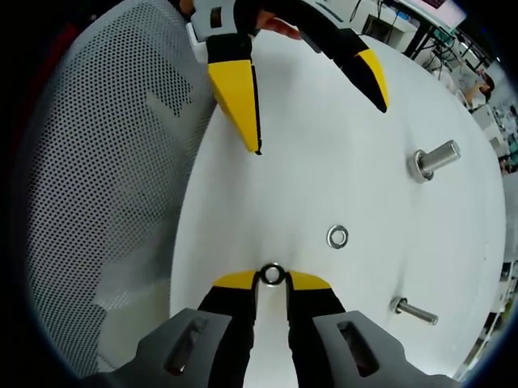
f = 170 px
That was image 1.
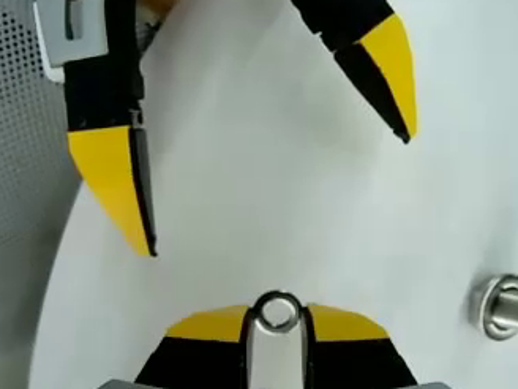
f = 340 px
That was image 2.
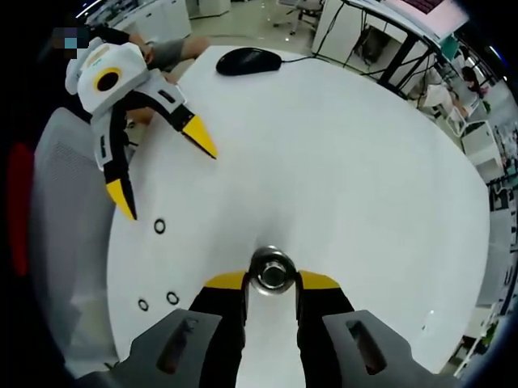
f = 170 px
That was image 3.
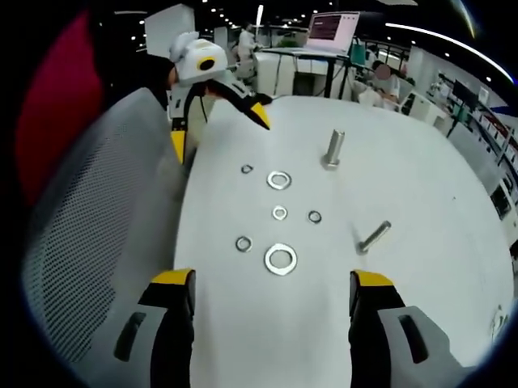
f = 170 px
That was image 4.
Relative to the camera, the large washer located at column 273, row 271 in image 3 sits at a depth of 12 cm.
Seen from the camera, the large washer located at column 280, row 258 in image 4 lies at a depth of 17 cm.
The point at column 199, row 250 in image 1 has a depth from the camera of 13 cm.
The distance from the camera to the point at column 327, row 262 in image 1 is 12 cm.
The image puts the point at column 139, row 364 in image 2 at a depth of 15 cm.
